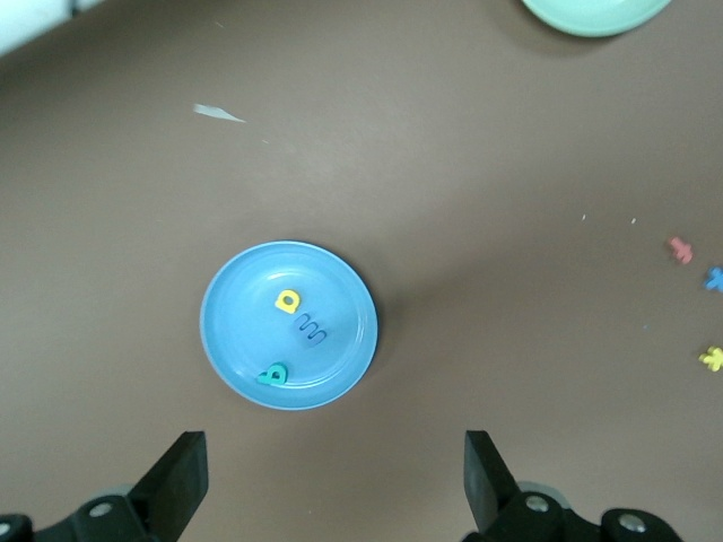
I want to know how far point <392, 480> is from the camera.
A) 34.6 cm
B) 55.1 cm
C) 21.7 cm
B
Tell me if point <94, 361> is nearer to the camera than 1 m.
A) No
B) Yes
B
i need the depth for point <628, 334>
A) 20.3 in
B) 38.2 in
A
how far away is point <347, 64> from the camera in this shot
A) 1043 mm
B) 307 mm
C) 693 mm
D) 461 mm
D
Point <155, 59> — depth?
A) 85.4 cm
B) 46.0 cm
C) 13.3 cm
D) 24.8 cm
B
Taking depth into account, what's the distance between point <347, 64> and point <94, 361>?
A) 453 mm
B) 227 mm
A
